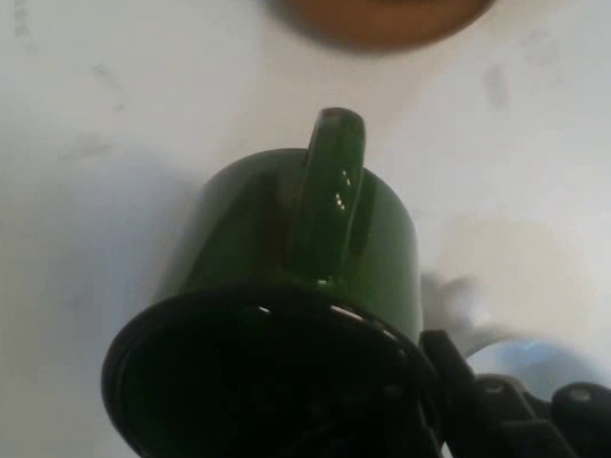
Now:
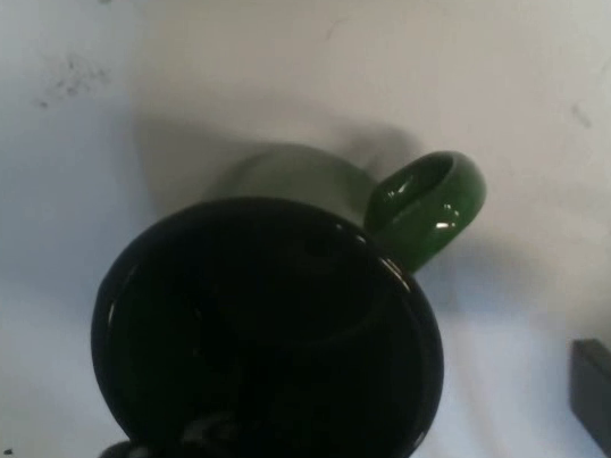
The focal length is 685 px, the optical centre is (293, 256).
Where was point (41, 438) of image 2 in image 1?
[13, 381]
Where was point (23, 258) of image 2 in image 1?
[40, 242]
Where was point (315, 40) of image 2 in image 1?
[245, 130]
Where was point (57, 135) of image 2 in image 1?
[84, 165]
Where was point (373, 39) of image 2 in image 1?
[276, 134]
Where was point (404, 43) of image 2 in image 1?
[293, 139]
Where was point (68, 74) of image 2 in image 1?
[101, 131]
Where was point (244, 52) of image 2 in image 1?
[205, 132]
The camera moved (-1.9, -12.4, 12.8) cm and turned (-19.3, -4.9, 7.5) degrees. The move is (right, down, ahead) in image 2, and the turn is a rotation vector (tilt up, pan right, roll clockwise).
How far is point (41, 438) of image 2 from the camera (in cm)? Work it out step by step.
In image 1: (13, 381)
Lens distortion: small
Corrected for the turn = (13, 381) rotated by (19.3, 4.9, -7.5) degrees = (85, 179)
Disparity in y = 179 − 438 = -259 px
Pixels from centre = 179 − 256 = -77 px
Depth = (focal length × move down − pixels from centre × move ahead) ÷ disparity = (685 × (-12.4) − (-77) × 12.8) ÷ (-259) = (-8494 − (-985.6)) ÷ (-259) = -7508.4 ÷ (-259) = 29.0 cm
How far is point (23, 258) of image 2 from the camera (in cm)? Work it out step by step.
In image 1: (40, 242)
Lens distortion: small
Corrected for the turn = (40, 242) rotated by (19.3, 4.9, -7.5) degrees = (77, 36)
Disparity in y = 36 − 258 = -222 px
Pixels from centre = 36 − 256 = -220 px
Depth = (focal length × move down − pixels from centre × move ahead) ÷ disparity = (685 × (-12.4) − (-220) × 12.8) ÷ (-222) = (-8494 − (-2816)) ÷ (-222) = -5678 ÷ (-222) = 25.6 cm
